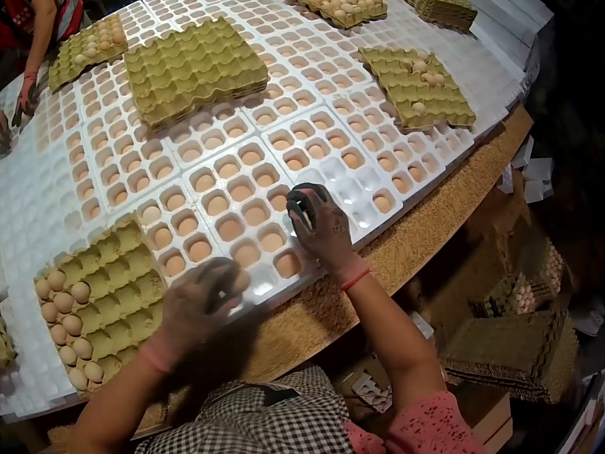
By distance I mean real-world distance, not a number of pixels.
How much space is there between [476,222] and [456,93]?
107.1cm

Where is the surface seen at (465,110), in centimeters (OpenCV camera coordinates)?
(48.7, -31.4, 63.7)

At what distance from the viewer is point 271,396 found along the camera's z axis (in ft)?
1.281

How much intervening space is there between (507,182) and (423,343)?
1780mm

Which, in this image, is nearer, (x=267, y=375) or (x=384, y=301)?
(x=384, y=301)

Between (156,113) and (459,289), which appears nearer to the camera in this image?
(156,113)

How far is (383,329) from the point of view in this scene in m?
0.349

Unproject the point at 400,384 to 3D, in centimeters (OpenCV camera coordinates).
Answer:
(13.9, 20.7, 30.6)

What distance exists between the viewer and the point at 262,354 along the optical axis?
510 millimetres

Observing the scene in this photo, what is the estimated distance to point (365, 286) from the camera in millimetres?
377

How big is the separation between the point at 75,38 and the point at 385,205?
1.131 metres

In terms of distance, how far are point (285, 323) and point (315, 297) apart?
8.0 cm

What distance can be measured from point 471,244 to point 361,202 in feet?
4.323

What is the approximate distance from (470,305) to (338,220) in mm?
1506

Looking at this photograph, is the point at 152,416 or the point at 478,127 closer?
the point at 152,416

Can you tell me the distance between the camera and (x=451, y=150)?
2.087 feet

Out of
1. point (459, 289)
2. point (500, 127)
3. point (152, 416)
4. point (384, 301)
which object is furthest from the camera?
point (459, 289)

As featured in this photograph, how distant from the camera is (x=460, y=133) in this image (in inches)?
25.67

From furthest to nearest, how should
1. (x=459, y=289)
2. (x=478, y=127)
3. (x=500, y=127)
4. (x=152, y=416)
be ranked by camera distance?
(x=459, y=289) > (x=500, y=127) > (x=478, y=127) > (x=152, y=416)

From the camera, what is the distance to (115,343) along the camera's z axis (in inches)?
14.55

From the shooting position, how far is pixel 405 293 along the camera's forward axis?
1317 mm

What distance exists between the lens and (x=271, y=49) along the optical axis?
2.105ft

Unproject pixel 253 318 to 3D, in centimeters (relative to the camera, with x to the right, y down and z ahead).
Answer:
(-9.1, 18.0, 51.0)
